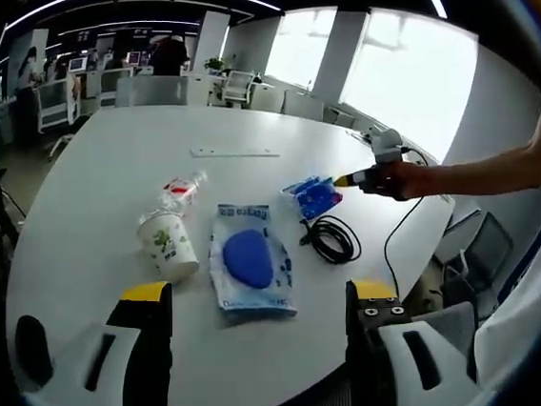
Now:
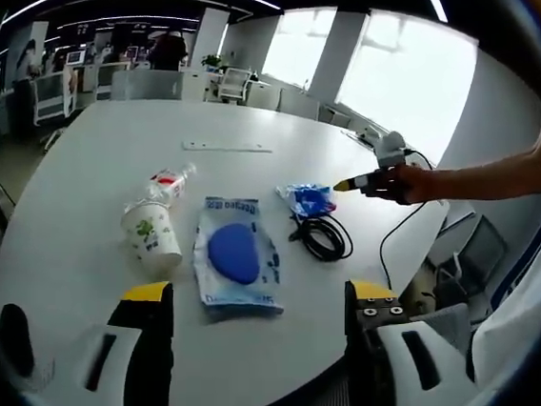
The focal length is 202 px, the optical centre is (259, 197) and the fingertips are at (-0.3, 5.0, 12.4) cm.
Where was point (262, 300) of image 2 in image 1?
[276, 304]
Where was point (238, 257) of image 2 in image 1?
[252, 263]
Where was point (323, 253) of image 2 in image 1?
[333, 256]
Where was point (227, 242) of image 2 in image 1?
[241, 248]
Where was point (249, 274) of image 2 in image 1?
[263, 278]
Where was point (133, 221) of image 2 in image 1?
[150, 232]
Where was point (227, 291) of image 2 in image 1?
[243, 295]
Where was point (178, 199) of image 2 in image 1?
[191, 207]
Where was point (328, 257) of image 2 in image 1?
[338, 260]
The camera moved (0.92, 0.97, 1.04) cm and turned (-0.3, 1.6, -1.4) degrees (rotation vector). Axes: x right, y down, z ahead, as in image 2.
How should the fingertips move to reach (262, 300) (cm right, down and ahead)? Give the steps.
Same point in image 1: (276, 304)
Lens distortion: too large to triangulate
Depth: about 23.4 cm
Right of the camera: about 0.4 cm
Down from the camera: about 13.3 cm
Offset = (right, down, depth) - fingertips = (0.4, 13.3, 23.4) - (-0.3, 5.0, 12.4) = (0.7, 8.3, 11.0) cm
Between the fingers? no
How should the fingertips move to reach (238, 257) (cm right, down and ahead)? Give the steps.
Same point in image 1: (252, 263)
Lens distortion: small
With the camera's turn undone = (252, 263) rotated by (0.3, -1.6, 1.4) degrees = (245, 262)
Shift in x = 245 - 238 = 7 px, too small to triangulate
Depth: about 28.5 cm
Right of the camera: about -3.0 cm
Down from the camera: about 8.9 cm
Offset = (right, down, depth) - fingertips = (-3.0, 8.9, 28.5) - (-0.3, 5.0, 12.4) = (-2.7, 3.9, 16.1) cm
Between the fingers? no
